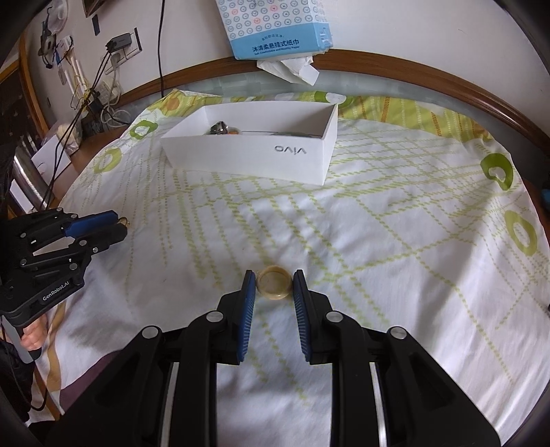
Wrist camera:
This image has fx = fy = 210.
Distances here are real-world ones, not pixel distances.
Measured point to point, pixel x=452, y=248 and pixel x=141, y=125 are 521 millimeters apart.
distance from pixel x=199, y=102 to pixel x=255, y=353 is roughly 467 millimeters
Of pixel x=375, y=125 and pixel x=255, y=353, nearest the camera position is pixel x=255, y=353.
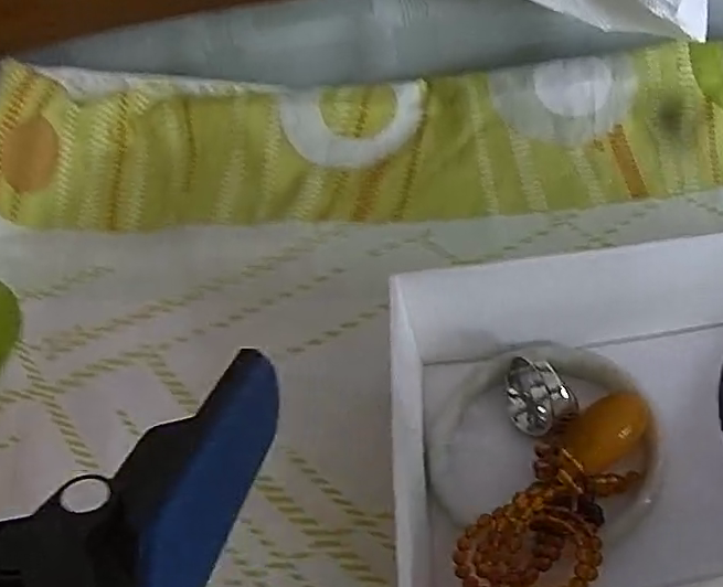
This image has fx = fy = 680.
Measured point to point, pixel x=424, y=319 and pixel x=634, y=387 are 64 millimeters apart.
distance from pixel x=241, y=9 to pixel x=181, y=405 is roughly 181 millimeters
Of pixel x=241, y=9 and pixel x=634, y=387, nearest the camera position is pixel x=634, y=387.
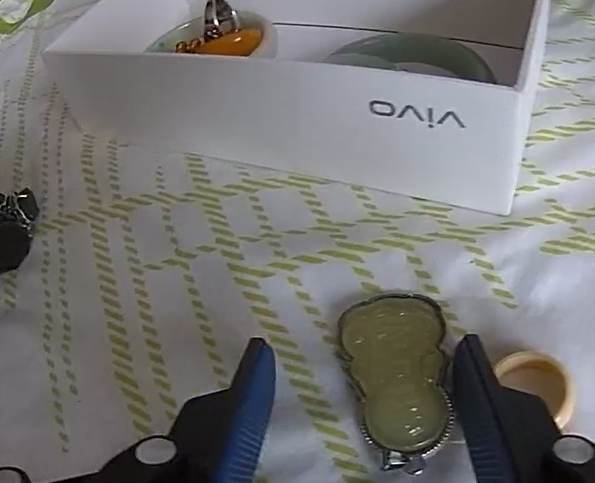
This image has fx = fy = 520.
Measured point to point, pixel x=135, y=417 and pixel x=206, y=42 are 158 millimeters apart.
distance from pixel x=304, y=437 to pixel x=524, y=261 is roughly 75 millimeters
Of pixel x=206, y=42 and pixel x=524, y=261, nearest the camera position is pixel x=524, y=261.
